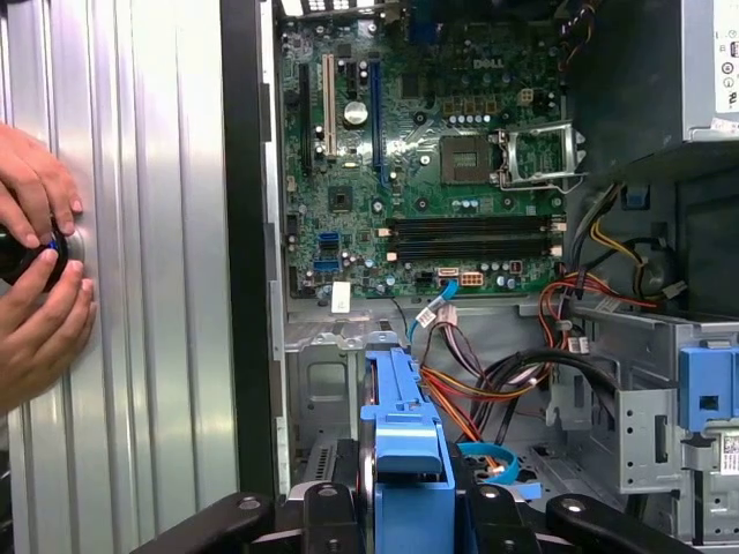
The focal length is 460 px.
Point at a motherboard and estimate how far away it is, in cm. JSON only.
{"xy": [407, 199], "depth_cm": 39.8}
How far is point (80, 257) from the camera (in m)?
0.412
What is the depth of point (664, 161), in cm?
30.8
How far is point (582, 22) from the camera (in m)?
0.366
